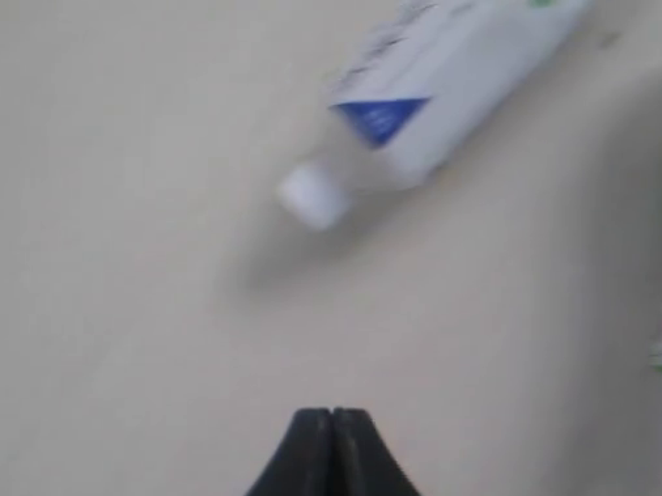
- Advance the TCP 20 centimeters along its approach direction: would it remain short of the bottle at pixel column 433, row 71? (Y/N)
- N
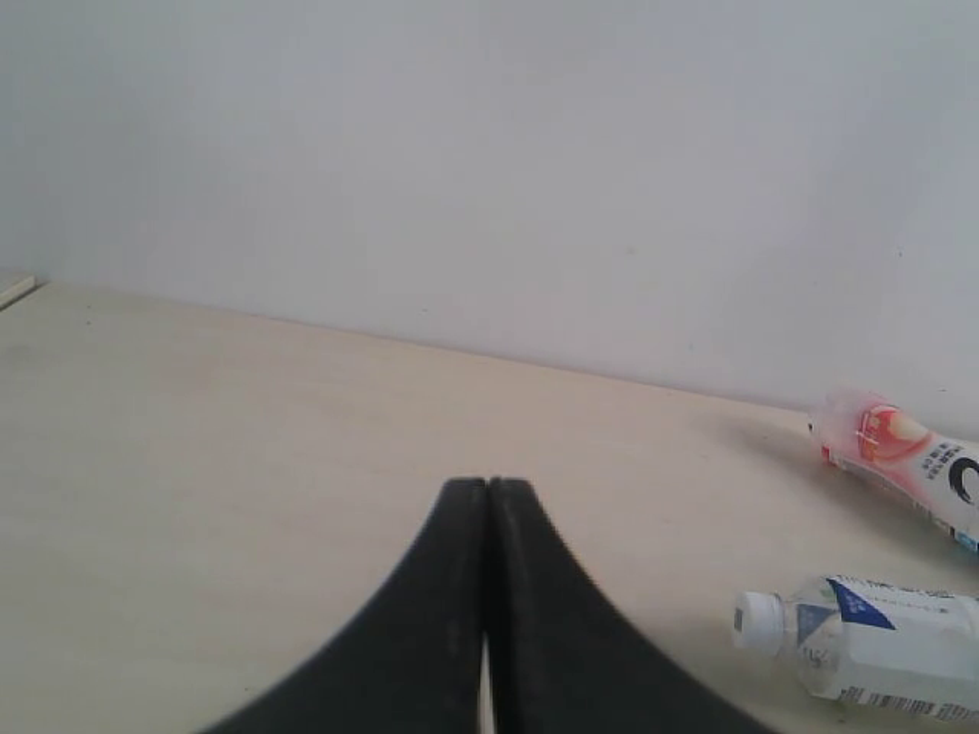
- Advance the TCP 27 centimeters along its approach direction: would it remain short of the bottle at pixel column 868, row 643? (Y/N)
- N
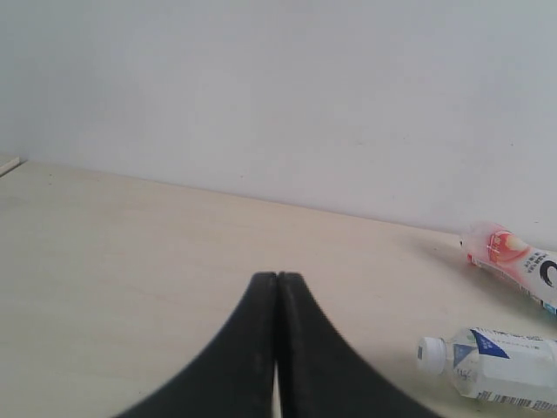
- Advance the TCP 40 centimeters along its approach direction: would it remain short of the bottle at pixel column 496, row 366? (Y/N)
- N
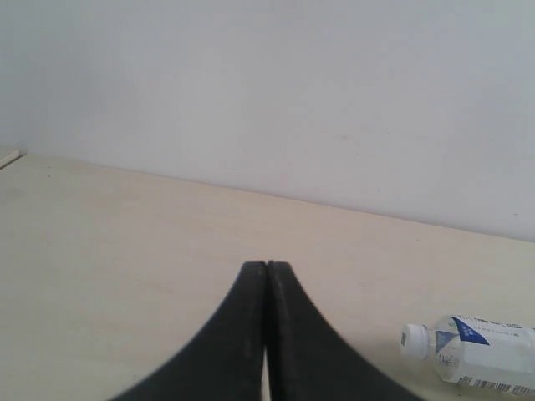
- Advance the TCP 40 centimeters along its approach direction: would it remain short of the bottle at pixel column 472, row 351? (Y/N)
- N
